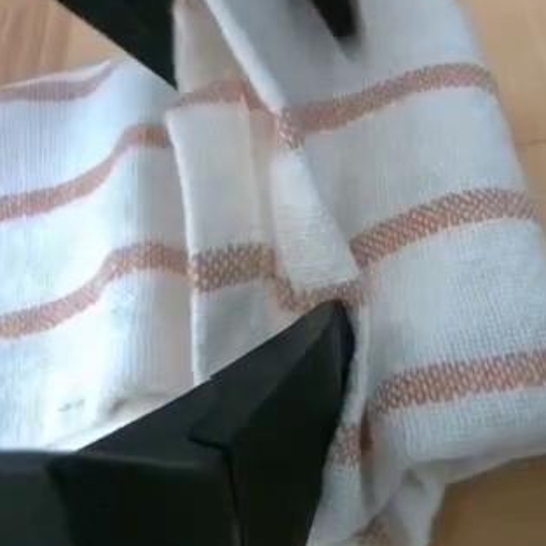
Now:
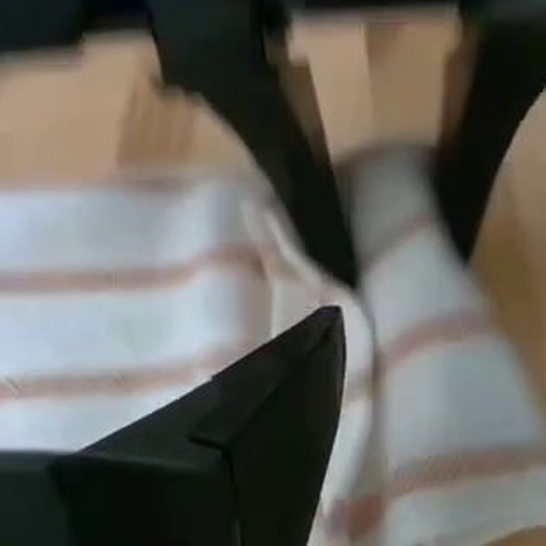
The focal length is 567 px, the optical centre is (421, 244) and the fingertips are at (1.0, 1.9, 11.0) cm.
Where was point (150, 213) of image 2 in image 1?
[44, 120]
